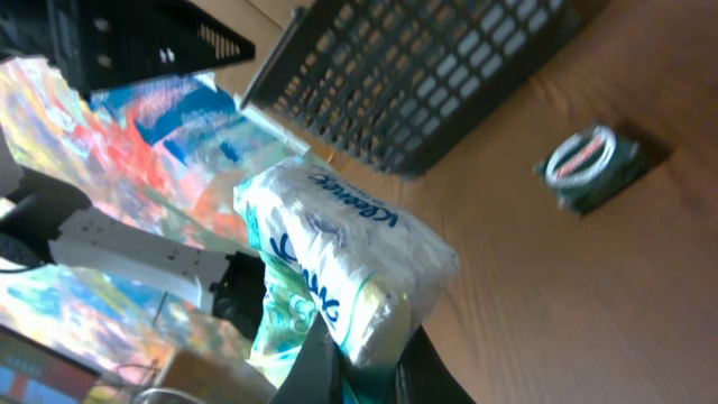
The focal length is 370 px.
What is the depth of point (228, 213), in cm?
112.8
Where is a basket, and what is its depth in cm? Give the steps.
Position in the image: (389, 72)
Endpoints: (249, 88), (516, 88)
Size in the image = 516 − 249 = 267 px
Physical size ≈ 35.3 cm
Distance = focal length × physical size ÷ size in the image = 370 × 35.3 ÷ 267 = 48.9 cm
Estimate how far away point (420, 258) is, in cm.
6.8
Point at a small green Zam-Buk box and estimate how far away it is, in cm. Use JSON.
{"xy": [599, 161], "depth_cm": 27.6}
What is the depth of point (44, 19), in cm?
24.8
